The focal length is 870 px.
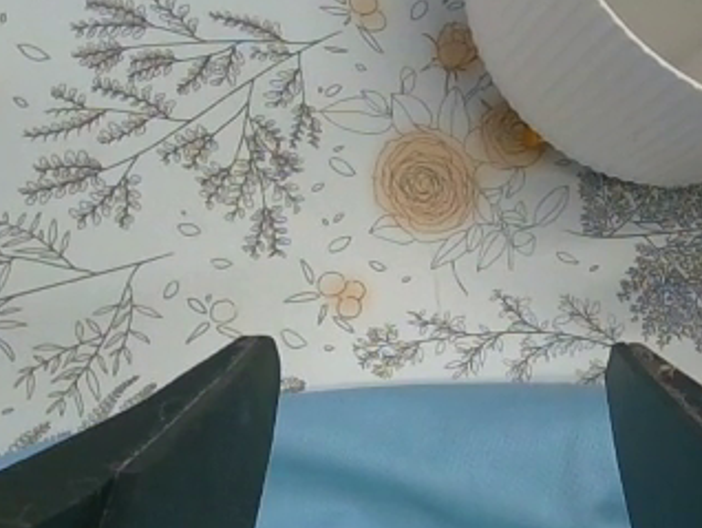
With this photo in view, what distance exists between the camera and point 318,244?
0.978ft

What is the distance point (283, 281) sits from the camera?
293 mm

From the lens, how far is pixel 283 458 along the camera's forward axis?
26.4 centimetres

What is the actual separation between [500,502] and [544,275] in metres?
0.091

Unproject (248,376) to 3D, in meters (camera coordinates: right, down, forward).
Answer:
(-0.015, 0.017, 0.134)

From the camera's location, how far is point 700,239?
1.079ft

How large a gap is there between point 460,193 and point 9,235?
14.9 centimetres

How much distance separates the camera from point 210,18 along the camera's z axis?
30.8 centimetres

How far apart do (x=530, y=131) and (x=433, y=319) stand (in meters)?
0.083

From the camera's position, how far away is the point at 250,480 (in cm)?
13.7

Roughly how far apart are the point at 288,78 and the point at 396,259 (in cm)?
7.4

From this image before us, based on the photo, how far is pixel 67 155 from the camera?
0.945 feet

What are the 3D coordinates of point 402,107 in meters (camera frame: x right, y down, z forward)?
(0.019, -0.057, 0.315)

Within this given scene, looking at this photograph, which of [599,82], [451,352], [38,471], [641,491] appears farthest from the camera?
[451,352]

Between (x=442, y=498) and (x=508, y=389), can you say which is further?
(x=508, y=389)

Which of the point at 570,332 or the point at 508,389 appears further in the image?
the point at 570,332

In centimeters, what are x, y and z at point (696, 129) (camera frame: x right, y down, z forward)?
(10.3, -4.0, 24.9)

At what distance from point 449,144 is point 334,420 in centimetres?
11.2

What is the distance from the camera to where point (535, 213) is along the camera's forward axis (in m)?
0.317

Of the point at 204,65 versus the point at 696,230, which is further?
the point at 696,230

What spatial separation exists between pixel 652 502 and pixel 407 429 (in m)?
0.152

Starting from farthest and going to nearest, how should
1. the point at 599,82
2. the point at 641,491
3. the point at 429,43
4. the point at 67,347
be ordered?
the point at 429,43
the point at 67,347
the point at 599,82
the point at 641,491

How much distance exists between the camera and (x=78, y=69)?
0.295 m
